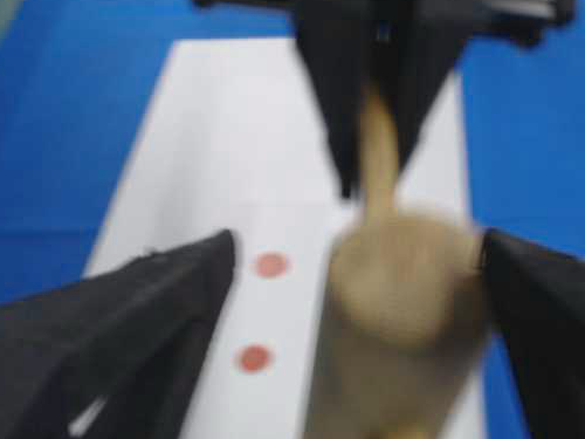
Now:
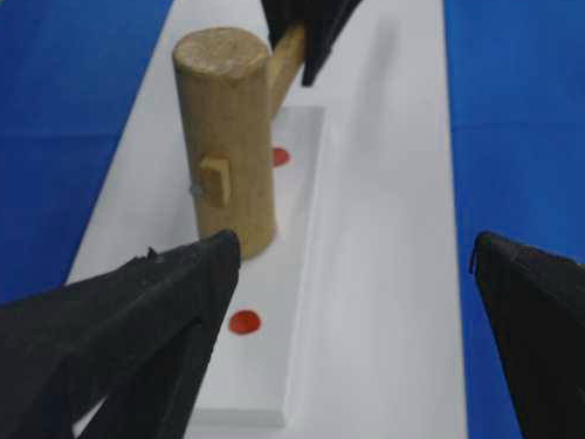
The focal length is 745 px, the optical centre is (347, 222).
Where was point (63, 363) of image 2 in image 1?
on the gripper
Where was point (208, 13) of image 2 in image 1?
[201, 89]
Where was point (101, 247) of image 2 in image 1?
hidden
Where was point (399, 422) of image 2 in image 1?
out of view
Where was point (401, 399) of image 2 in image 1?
out of view
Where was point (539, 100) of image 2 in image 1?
[567, 190]
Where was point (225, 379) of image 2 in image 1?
out of view
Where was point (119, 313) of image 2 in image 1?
on the gripper
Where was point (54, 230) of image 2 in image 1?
hidden
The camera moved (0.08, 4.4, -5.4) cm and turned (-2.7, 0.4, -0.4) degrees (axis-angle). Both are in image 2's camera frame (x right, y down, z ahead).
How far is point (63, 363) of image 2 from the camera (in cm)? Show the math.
Same point in image 1: it moves with the camera, so can't triangulate
Depth ≈ 9.2 cm
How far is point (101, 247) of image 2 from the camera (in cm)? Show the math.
Same point in image 1: hidden, so can't triangulate
Depth ≈ 44.2 cm
